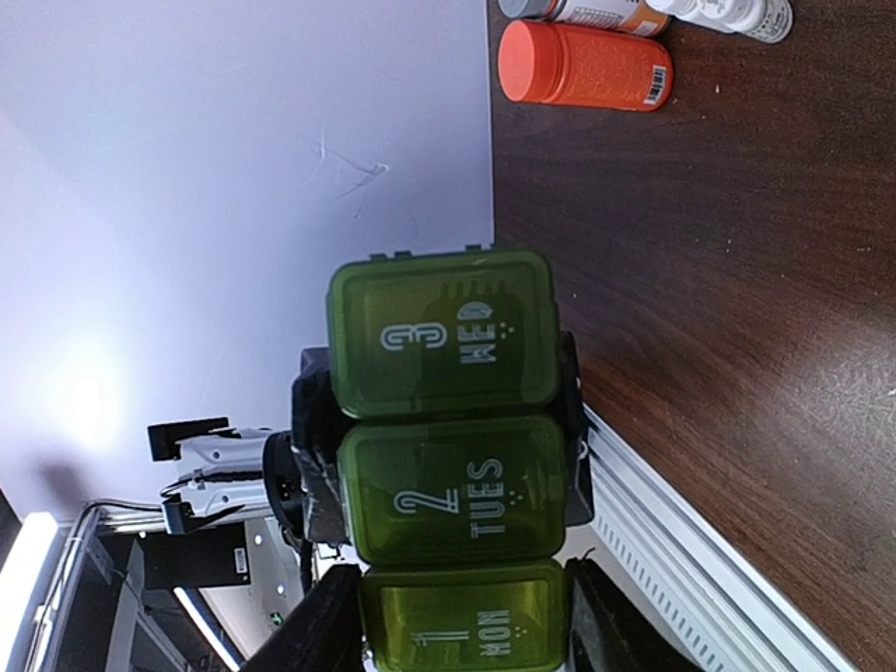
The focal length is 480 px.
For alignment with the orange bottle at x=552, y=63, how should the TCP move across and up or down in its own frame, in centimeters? 5.3 cm to the right, 13.2 cm up
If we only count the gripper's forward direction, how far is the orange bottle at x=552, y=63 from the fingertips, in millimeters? ~216 mm
